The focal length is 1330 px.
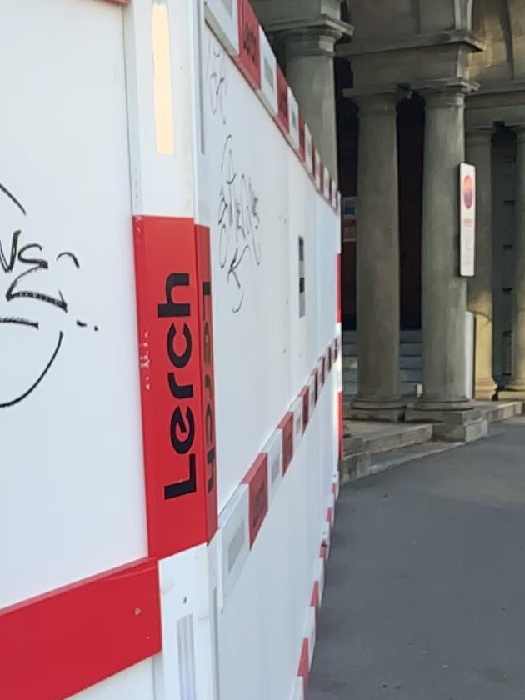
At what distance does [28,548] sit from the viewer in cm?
169

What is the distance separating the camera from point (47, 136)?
5.77ft

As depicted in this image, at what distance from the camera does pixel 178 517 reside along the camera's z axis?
2040mm

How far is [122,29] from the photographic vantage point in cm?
188

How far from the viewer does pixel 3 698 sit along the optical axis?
1.64 m

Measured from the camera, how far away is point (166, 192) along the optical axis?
2070 mm

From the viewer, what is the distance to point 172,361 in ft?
7.06

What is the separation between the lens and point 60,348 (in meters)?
1.78
